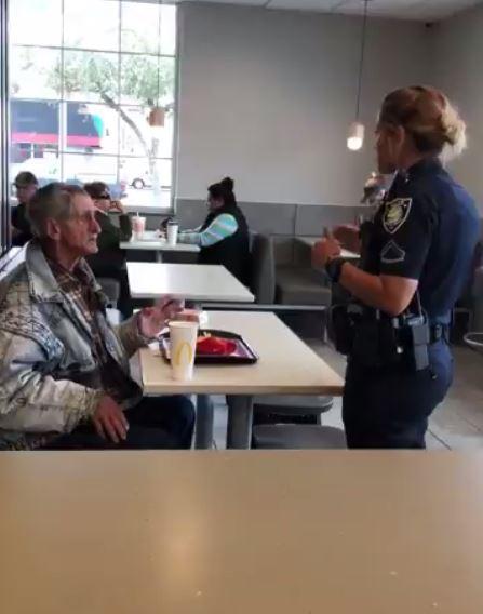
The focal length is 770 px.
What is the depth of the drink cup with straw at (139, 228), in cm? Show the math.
Edges: (138, 215), (138, 239)
Real size ≈ 18.8 cm
Size in pixels = 239 - 215 = 24 px
Depth = focal length × real size / size in pixels = 770 × 18.8 / 24 = 603.2 cm
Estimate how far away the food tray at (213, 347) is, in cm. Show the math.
Edges: (159, 348), (250, 348)
Real size ≈ 26.1 cm
Size in pixels = 250 - 159 = 91 px
Depth = focal length × real size / size in pixels = 770 × 26.1 / 91 = 220.8 cm
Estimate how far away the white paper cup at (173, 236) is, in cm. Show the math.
Edges: (173, 223), (172, 246)
Real size ≈ 16.4 cm
Size in pixels = √((173 - 172)² + (246 - 223)²) = 23 px
Depth = focal length × real size / size in pixels = 770 × 16.4 / 23 = 549.0 cm
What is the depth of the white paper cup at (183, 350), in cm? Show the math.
Edges: (184, 321), (181, 380)
Real size ≈ 15.2 cm
Size in pixels = √((184 - 181)² + (380 - 321)²) = 59 px
Depth = focal length × real size / size in pixels = 770 × 15.2 / 59 = 198.4 cm
